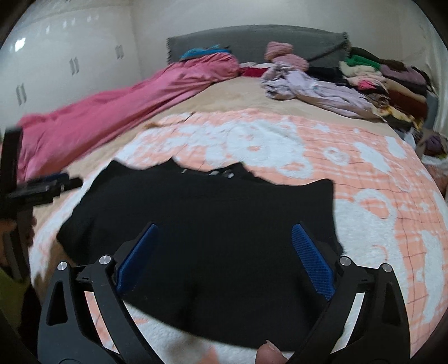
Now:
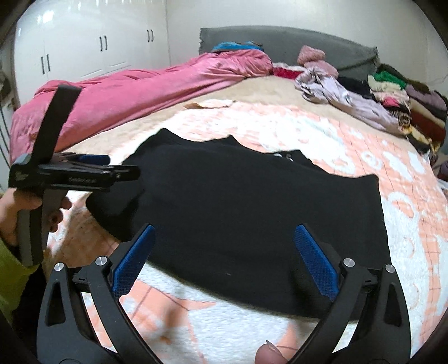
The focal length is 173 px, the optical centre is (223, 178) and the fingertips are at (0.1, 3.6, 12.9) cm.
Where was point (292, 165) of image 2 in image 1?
[230, 182]
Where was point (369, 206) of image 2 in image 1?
[319, 217]
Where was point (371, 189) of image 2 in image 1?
[324, 196]
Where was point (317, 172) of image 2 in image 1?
[260, 185]
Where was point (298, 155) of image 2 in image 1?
[239, 169]
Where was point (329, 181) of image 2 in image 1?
[272, 194]
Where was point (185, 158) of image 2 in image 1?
[132, 187]
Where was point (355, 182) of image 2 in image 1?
[303, 191]
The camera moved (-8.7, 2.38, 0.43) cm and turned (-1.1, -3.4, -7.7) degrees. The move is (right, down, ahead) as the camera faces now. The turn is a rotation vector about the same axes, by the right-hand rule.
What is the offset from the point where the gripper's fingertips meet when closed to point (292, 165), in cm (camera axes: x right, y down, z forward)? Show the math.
Match in image 1: (230, 182)
Lens distortion: too large to triangulate
Depth ≈ 26.9 cm
Right of the camera ≈ 11.4 cm
Down from the camera ≈ -2.1 cm
Offset = (right, down, depth) - fingertips = (11.4, -2.1, 26.9) - (0.1, 3.6, 12.9) = (11.3, -5.7, 14.0) cm
Between the fingers? no
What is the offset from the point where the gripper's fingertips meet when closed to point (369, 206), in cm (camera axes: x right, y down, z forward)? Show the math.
Match in image 1: (319, 217)
Lens distortion: too large to triangulate
Depth ≈ 18.5 cm
Right of the camera ≈ 21.4 cm
Down from the camera ≈ 4.1 cm
Offset = (right, down, depth) - fingertips = (21.4, 4.1, 18.5) - (0.1, 3.6, 12.9) = (21.3, 0.5, 5.6) cm
Between the fingers? no
